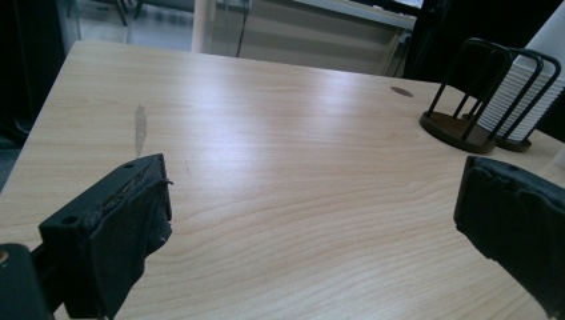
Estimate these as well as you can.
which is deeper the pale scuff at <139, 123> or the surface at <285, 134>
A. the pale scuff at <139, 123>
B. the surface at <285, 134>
B. the surface at <285, 134>
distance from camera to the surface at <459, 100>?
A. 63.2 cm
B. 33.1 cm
A. 63.2 cm
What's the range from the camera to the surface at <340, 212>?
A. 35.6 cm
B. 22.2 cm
B. 22.2 cm
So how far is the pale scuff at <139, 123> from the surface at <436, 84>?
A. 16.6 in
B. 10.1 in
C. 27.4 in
C. 27.4 in
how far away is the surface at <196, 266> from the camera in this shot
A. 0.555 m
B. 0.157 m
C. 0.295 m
B. 0.157 m
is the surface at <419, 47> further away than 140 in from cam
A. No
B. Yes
A. No
